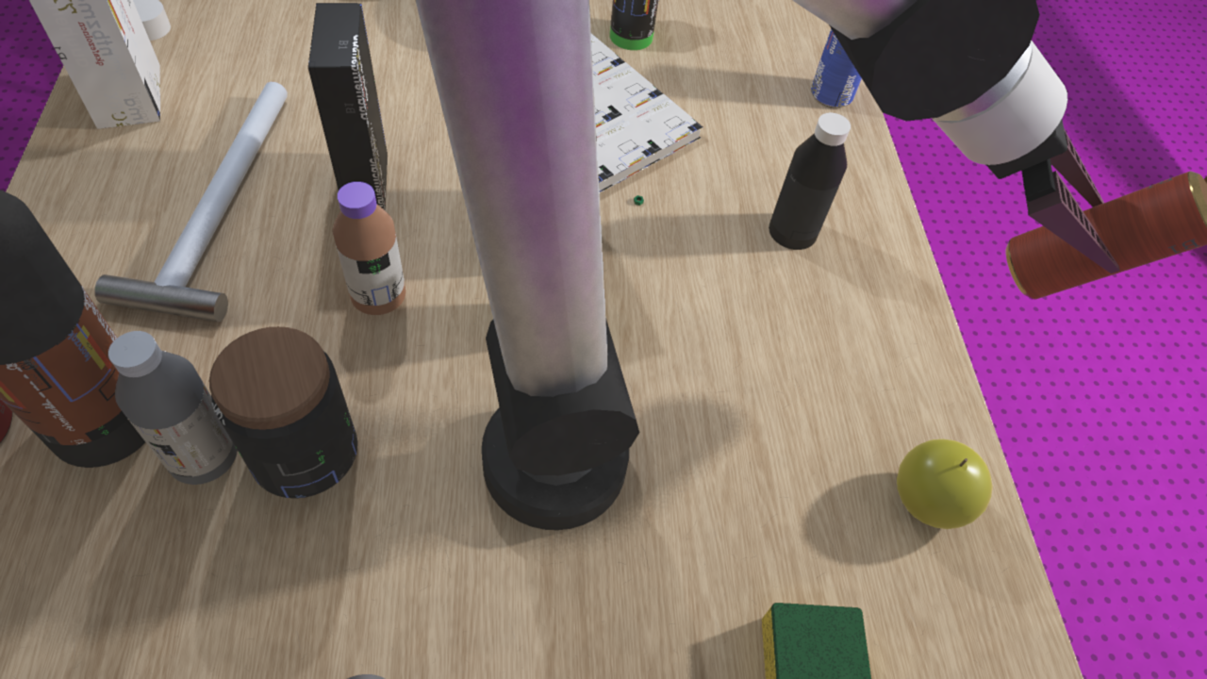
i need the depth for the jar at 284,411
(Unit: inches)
23.8 in
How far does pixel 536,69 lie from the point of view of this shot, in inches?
13.8 in
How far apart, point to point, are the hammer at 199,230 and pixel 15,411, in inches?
9.8 in
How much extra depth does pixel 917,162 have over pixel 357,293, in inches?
52.1 in
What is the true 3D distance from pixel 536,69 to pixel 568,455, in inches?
12.9 in
